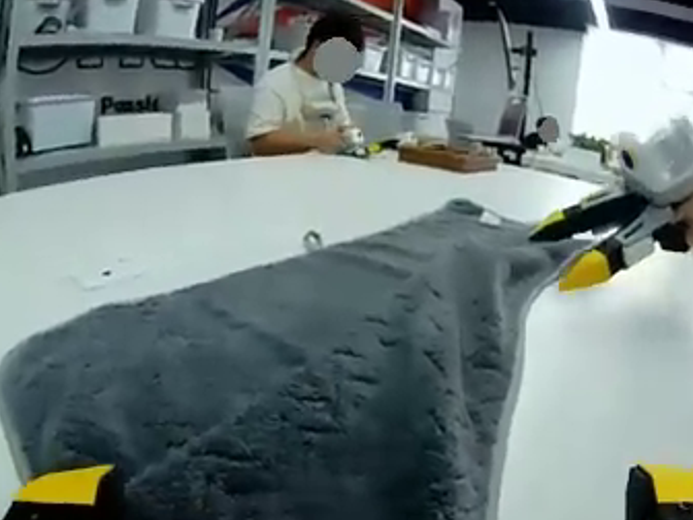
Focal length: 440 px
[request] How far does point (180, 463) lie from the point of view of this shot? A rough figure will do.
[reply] Approximately 17 centimetres.
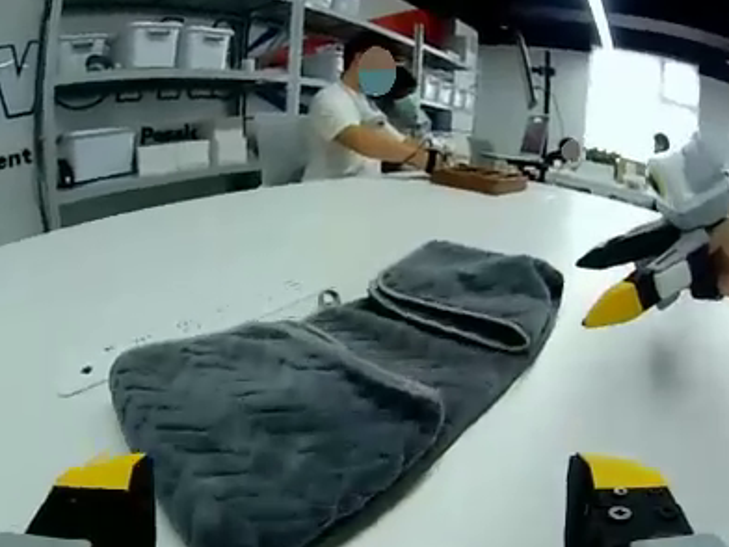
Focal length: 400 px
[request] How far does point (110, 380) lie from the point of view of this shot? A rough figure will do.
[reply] Approximately 21 centimetres.
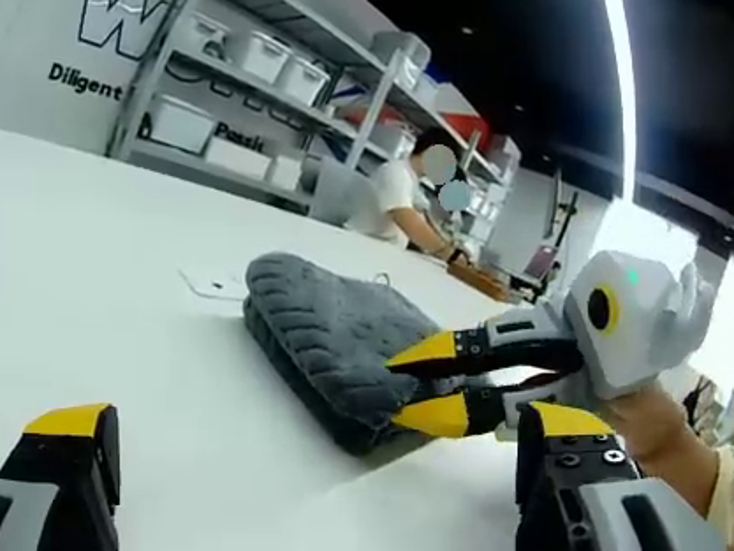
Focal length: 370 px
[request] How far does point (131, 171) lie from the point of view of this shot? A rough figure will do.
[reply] Approximately 66 centimetres.
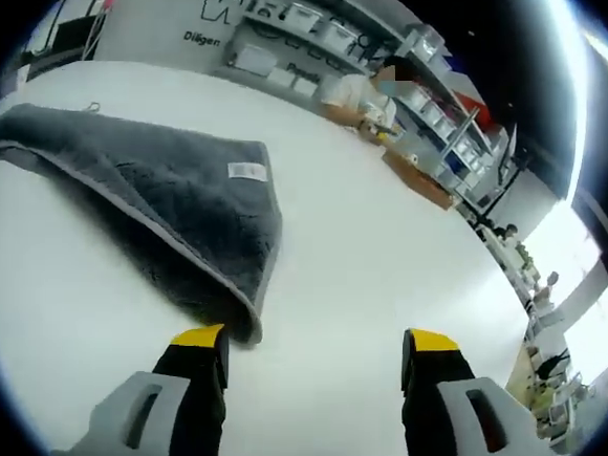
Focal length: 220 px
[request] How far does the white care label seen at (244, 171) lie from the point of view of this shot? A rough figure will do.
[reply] Approximately 27 centimetres.
